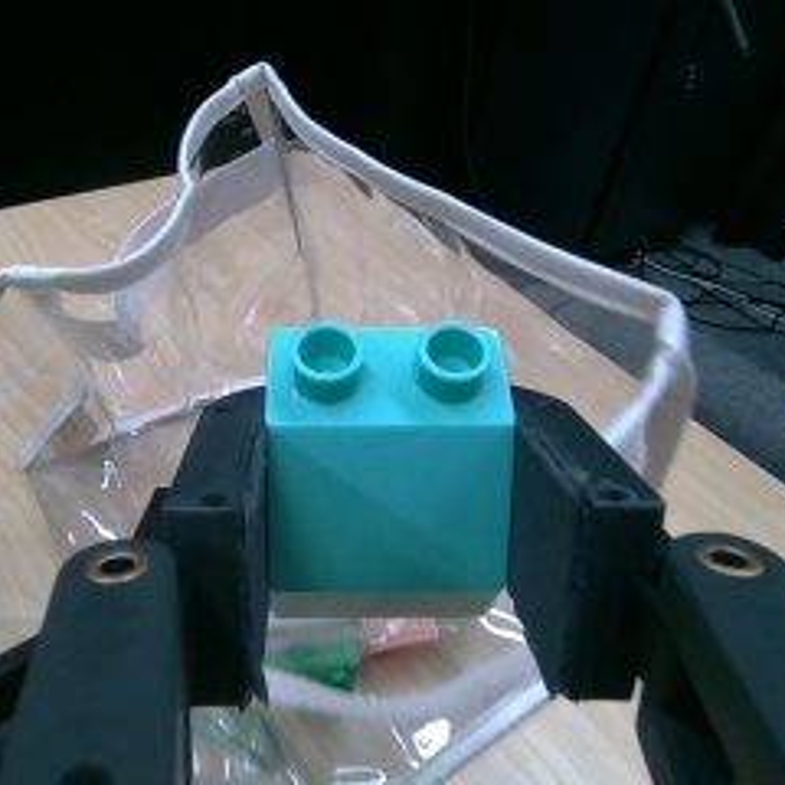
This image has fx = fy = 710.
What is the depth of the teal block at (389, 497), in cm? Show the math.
Real span: about 4.0 cm
Edge pixels: (389, 328), (389, 613)
Span in pixels = 613 - 328 = 285 px
Depth = focal length * real span / span in pixels = 710 * 4.0 / 285 = 10.0 cm
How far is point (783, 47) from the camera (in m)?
1.603
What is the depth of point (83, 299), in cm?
24.7
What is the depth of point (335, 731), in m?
0.300
